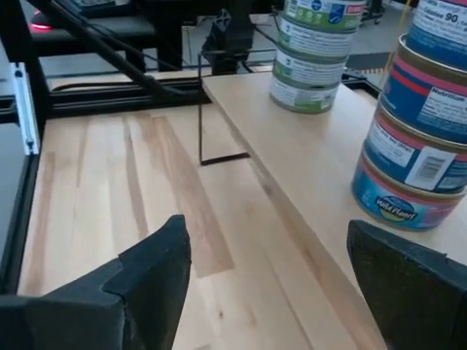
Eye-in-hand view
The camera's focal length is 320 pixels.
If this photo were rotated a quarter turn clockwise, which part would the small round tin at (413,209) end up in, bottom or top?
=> Bottom.
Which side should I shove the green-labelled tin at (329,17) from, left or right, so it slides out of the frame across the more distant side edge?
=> Right.
